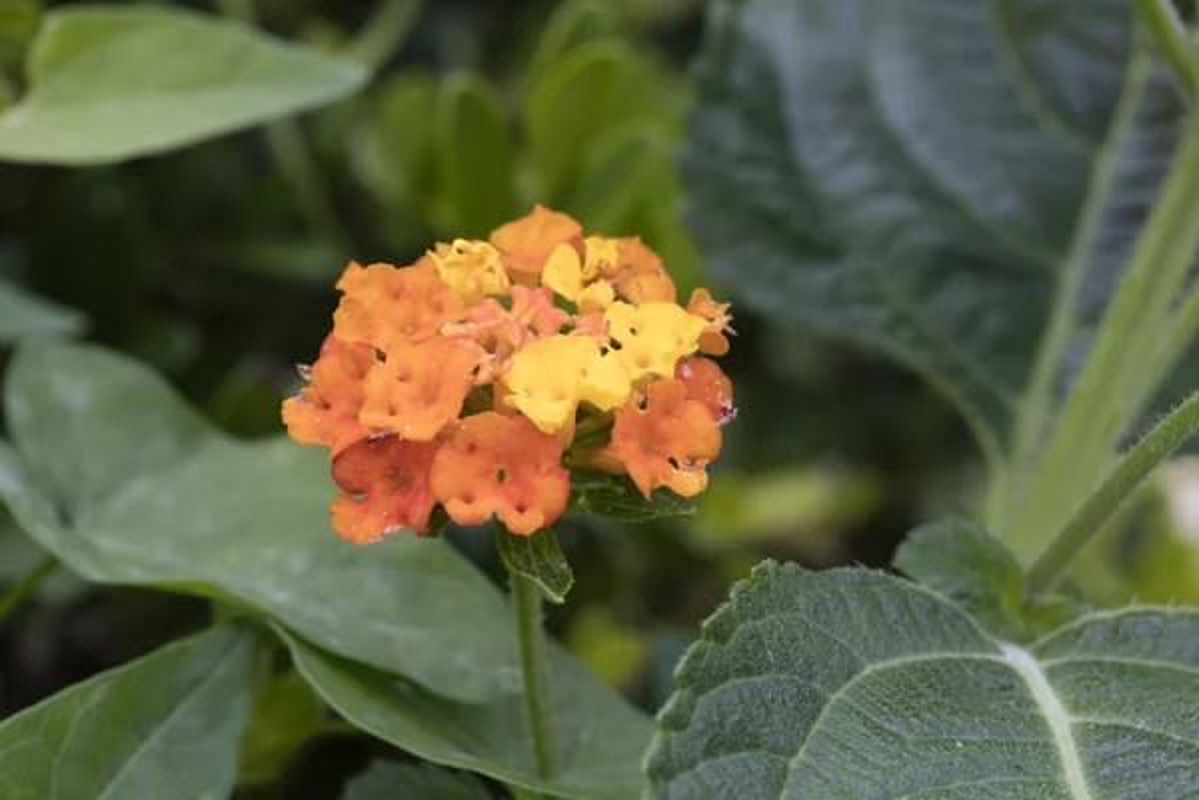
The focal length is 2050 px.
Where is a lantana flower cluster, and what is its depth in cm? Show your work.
Pixel: (512, 379)
Edges: (284, 419), (728, 343)
Size in pixels = sqrt((728 - 284)^2 + (419 - 343)^2) = 450 px
Actual size: about 3.0 cm
Distance = focal length * actual size / size in pixels = 2050 * 3.0 / 450 = 13.7 cm
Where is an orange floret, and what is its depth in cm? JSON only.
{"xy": [502, 475], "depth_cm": 13.6}
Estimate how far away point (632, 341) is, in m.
0.14
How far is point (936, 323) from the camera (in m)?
0.20
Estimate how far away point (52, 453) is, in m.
0.18
